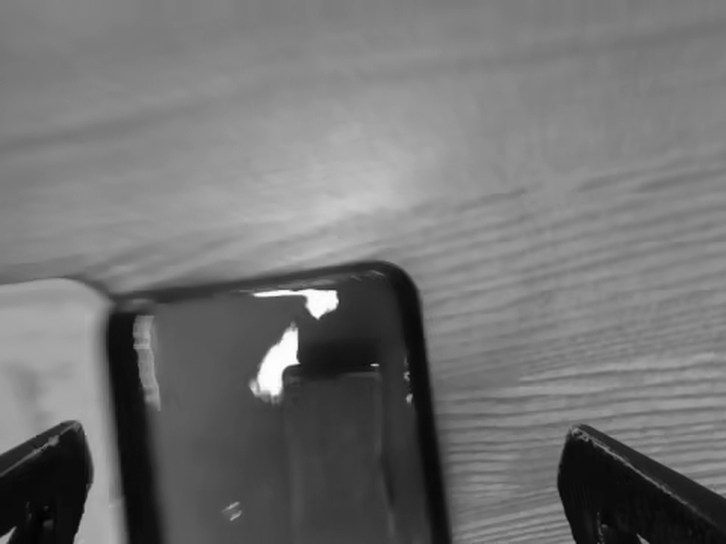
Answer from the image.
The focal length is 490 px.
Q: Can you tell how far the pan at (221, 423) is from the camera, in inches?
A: 12.3
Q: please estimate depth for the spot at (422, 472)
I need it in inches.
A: 12.3
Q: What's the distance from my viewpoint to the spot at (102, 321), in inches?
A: 12.2
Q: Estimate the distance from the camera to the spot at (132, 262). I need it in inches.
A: 12.5
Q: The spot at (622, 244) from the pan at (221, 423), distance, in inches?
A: 11.0
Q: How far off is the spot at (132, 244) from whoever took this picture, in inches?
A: 12.5
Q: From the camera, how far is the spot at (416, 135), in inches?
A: 12.7
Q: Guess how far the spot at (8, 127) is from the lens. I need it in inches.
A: 12.6
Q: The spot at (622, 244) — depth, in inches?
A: 12.6
